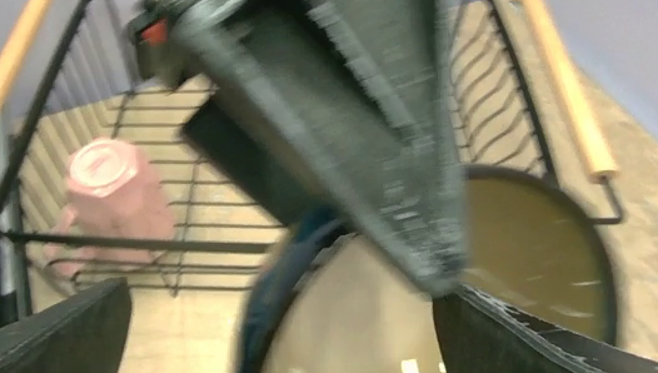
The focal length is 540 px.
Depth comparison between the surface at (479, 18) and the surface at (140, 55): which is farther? the surface at (479, 18)
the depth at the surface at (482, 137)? about 65.0cm
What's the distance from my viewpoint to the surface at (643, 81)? about 67.7cm
